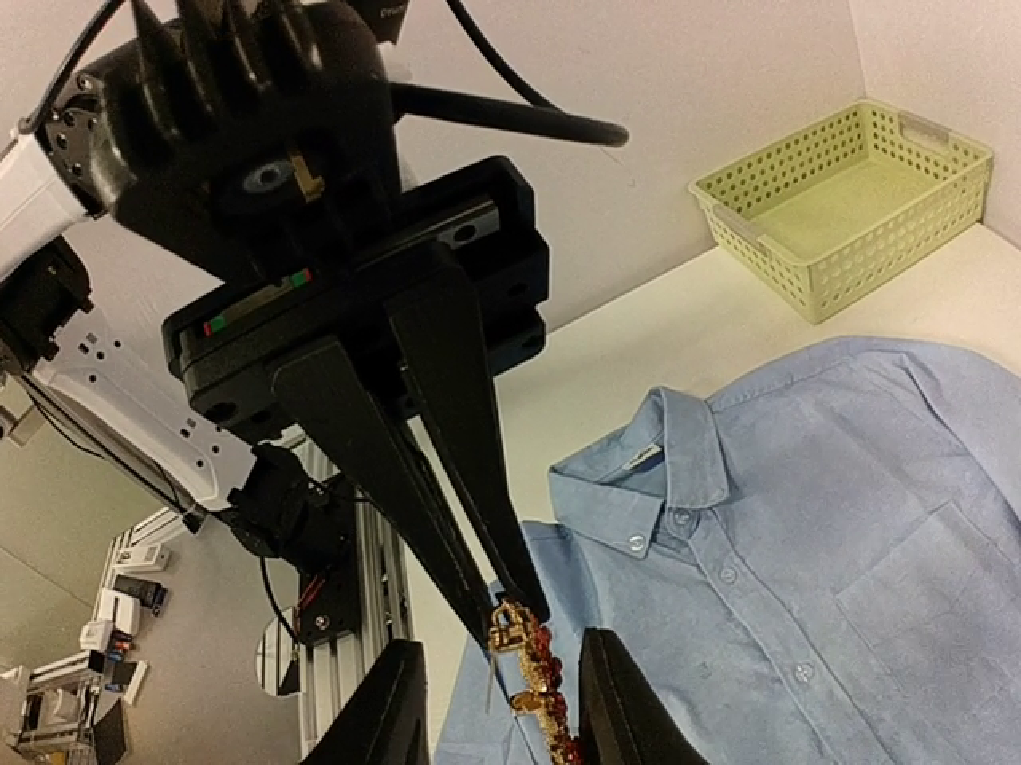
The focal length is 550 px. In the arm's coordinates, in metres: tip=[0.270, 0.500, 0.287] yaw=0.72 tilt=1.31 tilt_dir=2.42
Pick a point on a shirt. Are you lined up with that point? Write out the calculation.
Shirt: at (795, 542)
Going straight down, the gripper lands at: (532, 684)
Error right in the image ≈ 0.098 m
Error up in the image ≈ 0.135 m
Image right, in the arm's axes = (cos(yaw), sin(yaw)) = (cos(0.72), sin(0.72)) = (0.752, 0.659)
Image up, in the arm's axes = (-sin(yaw), cos(yaw)) = (-0.659, 0.752)
Move = error right * image right + error up * image up = 0.098 * (0.752, 0.659) + 0.135 * (-0.659, 0.752) = (-0.015, 0.166) m
Target = tip + move = (0.270, 0.500) + (-0.015, 0.166) = (0.255, 0.666) m
Distance to move = sqrt((-0.015)^2 + 0.166^2) = 0.167 m
Lined up (within 0.02 m)? 0.167 >= 0.02, so no
